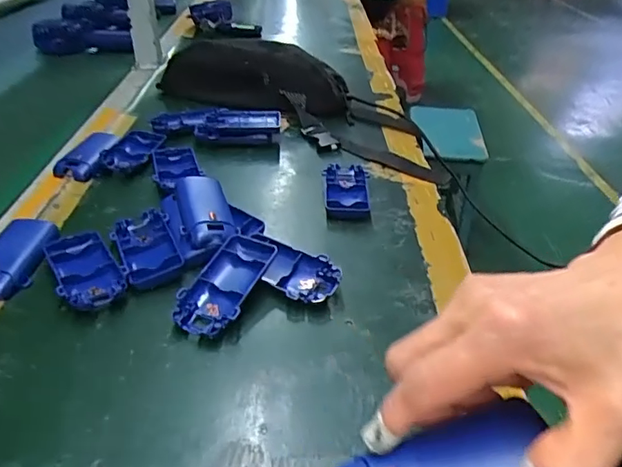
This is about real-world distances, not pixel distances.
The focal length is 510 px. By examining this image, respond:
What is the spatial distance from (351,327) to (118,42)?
0.909 meters

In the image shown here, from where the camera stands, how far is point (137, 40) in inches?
34.21

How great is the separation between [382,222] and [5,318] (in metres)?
0.335

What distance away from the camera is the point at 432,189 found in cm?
56.6

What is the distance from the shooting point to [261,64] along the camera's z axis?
0.725 m

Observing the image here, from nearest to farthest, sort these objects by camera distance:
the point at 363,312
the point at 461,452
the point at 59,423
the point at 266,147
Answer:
the point at 461,452 → the point at 59,423 → the point at 363,312 → the point at 266,147

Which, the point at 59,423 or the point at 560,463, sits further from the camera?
the point at 59,423

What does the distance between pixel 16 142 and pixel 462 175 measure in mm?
1193

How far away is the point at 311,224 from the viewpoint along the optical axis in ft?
1.657

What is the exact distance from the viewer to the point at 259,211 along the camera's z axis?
514 mm

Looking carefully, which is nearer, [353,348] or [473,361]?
[473,361]

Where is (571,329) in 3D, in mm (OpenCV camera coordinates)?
(94, 35, 184)

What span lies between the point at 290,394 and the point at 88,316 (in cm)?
16.9

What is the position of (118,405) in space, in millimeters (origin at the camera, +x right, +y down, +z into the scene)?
(-121, 108, 320)

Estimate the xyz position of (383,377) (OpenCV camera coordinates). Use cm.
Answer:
(4.9, 9.7, 34.4)

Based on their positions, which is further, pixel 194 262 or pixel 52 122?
pixel 52 122

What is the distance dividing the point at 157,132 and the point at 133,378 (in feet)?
1.292

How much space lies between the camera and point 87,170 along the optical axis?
0.555 m

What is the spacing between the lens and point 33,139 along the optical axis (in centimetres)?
93.2

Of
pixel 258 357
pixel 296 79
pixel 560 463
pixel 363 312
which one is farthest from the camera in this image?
pixel 296 79

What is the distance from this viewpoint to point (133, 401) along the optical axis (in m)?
0.324

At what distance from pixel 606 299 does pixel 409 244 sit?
0.291m

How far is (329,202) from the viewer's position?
511mm
